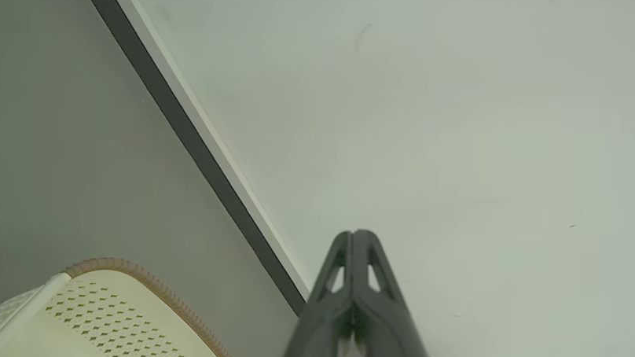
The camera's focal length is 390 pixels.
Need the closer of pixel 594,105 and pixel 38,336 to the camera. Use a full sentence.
Depth-wise, of pixel 594,105 and pixel 38,336, the nearer is pixel 38,336.
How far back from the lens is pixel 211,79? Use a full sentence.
Pixel 211,79 appears at a camera distance of 23.6 inches.
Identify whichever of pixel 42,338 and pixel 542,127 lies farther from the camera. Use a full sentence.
Seen from the camera, of pixel 42,338 and pixel 542,127 the further one is pixel 542,127.
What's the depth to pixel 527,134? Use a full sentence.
From where the picture was taken, pixel 527,134 is about 20.7 inches away.
